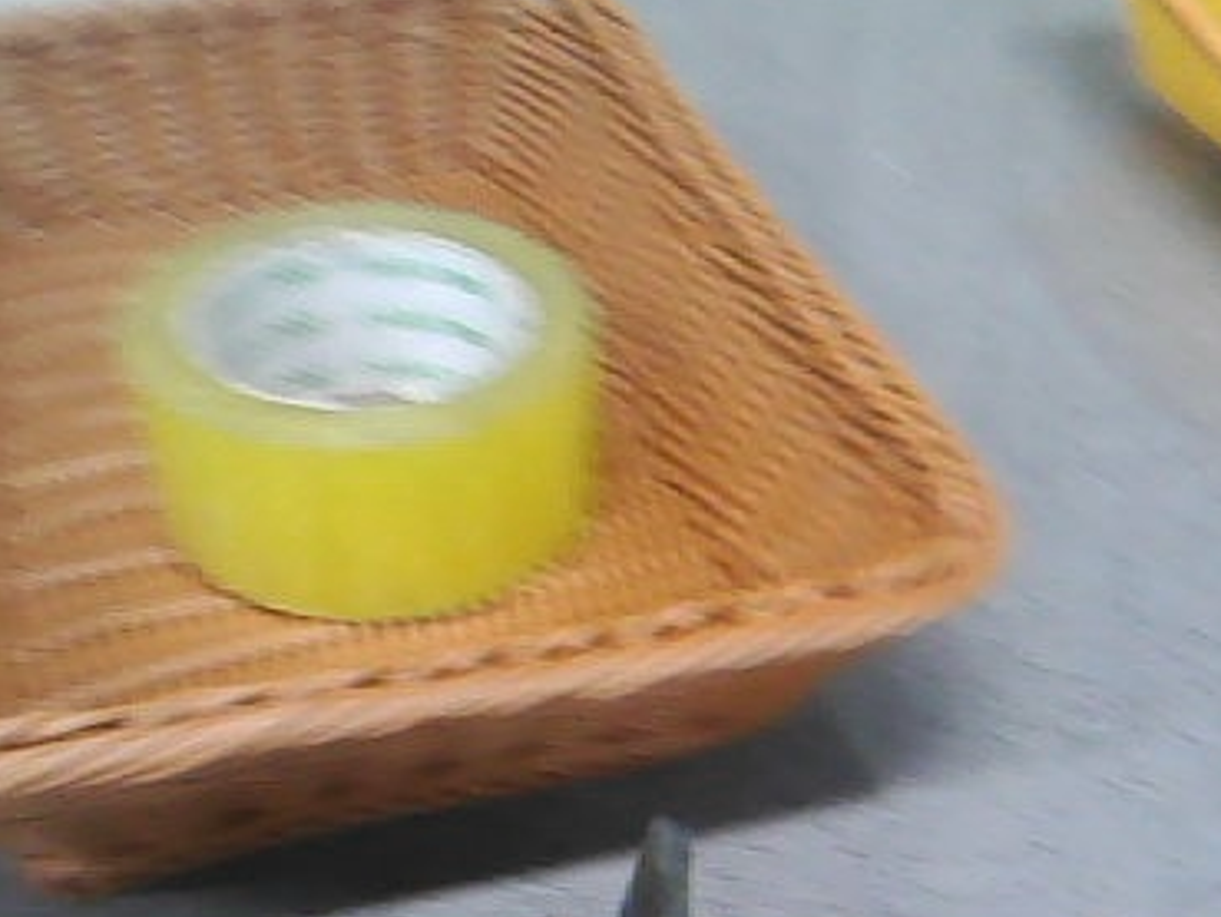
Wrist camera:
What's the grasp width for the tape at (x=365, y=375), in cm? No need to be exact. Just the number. 10
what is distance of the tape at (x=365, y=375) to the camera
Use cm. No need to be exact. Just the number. 44
